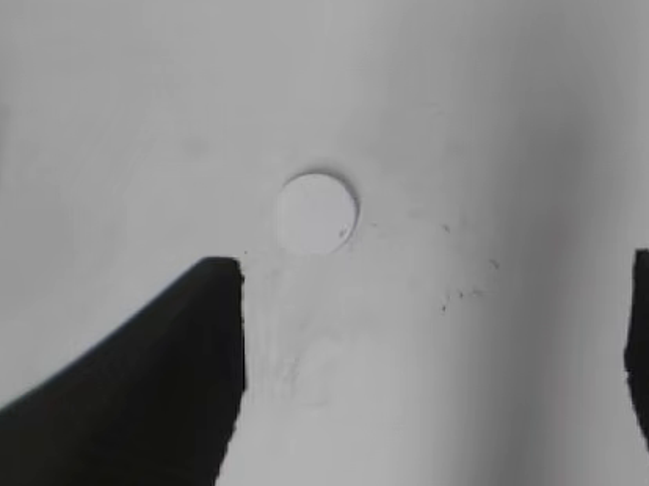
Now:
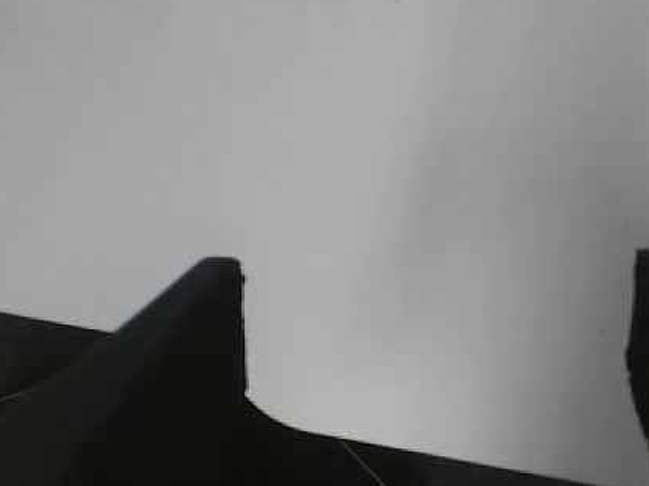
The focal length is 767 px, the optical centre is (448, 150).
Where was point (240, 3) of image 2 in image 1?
hidden
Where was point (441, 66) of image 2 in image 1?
[339, 432]
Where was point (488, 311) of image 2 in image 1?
out of view
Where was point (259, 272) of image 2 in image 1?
out of view
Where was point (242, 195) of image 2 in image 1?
out of view
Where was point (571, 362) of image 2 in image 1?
out of view
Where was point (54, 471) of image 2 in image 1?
on the gripper
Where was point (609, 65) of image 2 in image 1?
[497, 427]
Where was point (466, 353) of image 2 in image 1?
out of view
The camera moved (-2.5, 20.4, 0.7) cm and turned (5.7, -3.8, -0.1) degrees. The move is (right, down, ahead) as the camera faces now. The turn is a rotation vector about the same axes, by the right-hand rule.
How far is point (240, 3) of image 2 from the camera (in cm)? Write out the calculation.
Same point in image 1: hidden, so can't triangulate
Depth by eye ≈ 34.9 cm
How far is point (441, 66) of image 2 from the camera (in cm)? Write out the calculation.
Same point in image 1: (339, 432)
Lens distortion: small
Without the rotation = (339, 432) rotated by (-5.7, 3.8, 0.1) degrees = (386, 520)
Parallax in y = 520 − 66 = 454 px
Pixels from centre = 520 − 150 = 370 px
Depth = (focal length × move down − pixels from centre × move ahead) / parallax = (767 × 20.4 − 370 × 0.7) / 454 = (15646.8 − 259) / 454 = 15387.8 / 454 = 33.9 cm
